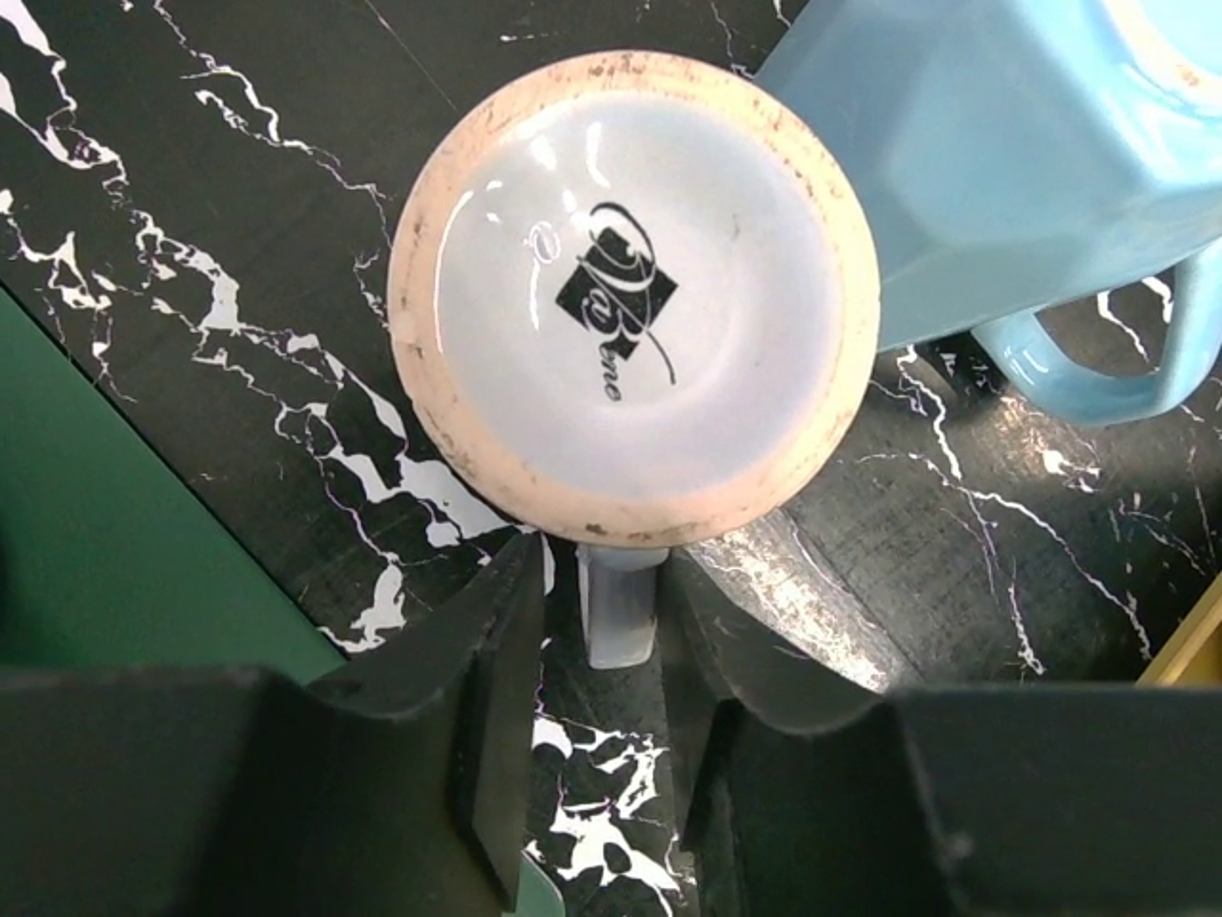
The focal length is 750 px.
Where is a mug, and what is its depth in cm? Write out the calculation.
Position in the image: (634, 295)
Edge pixels: (489, 99), (778, 503)
Size in pixels = √((778 − 489)² + (503 − 99)²) = 497 px
True size ≈ 6.8 cm
Depth = focal length × true size ÷ size in pixels = 750 × 6.8 ÷ 497 = 10.3 cm
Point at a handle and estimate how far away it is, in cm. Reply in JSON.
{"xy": [1075, 392], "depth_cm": 18.2}
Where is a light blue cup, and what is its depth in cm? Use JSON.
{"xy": [1028, 144], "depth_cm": 9.8}
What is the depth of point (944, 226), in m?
0.116
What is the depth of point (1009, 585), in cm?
20.7
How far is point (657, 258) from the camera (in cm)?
10.6
